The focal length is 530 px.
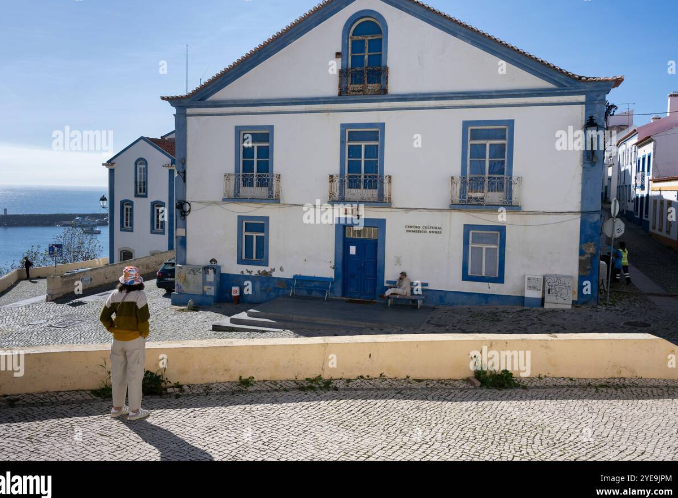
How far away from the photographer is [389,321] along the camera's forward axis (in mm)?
13222

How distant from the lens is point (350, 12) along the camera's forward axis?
1524 cm

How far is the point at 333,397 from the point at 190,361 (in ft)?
6.18

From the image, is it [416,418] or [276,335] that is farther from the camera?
[276,335]

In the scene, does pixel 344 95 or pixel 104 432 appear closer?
pixel 104 432

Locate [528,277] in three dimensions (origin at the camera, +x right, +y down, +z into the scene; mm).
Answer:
(4989, 749, 14099)

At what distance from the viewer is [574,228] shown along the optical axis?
13873 millimetres

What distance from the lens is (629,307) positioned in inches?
551

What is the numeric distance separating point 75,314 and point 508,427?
1473 centimetres

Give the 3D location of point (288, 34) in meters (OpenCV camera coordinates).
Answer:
(-1.48, -6.35, 15.63)

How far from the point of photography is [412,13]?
14685mm

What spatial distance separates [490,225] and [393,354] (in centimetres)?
817

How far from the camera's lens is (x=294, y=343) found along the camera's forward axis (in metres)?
7.15

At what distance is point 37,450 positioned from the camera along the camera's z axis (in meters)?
4.83

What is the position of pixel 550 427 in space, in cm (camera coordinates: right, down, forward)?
(228, 193, 582)

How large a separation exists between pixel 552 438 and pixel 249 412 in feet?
10.6

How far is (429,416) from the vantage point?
6.04m

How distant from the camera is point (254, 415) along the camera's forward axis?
5.91 meters

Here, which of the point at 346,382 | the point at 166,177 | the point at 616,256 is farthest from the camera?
the point at 166,177

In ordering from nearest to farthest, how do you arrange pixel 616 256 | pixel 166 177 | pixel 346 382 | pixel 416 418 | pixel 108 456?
1. pixel 108 456
2. pixel 416 418
3. pixel 346 382
4. pixel 616 256
5. pixel 166 177

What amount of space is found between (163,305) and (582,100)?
44.9ft
